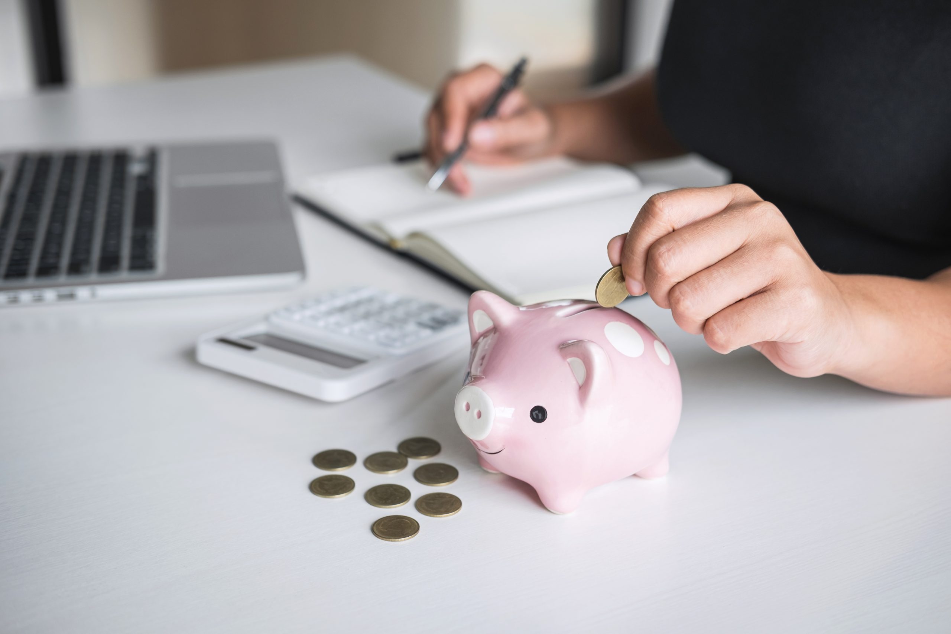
Operator: Could you figure out which of the pink piggy bank @ (567, 395) and the white calculator @ (338, 342) is farther away?
Robot: The white calculator
Operator: Could you figure out which of the open notebook @ (493, 221) and the black pen @ (485, 114) is farther away?
Robot: The black pen
Operator: At what distance from the camera does pixel (671, 297) appear (meters)? Round it.
Robot: 0.62 m
Operator: Report the depth value at pixel (402, 416). [meters] Round it.
Robot: 0.68 m
Operator: Now find how far the pink piggy bank @ (567, 395) is from the black pen @ (485, 114). [meters] Round it.
Robot: 0.41 m
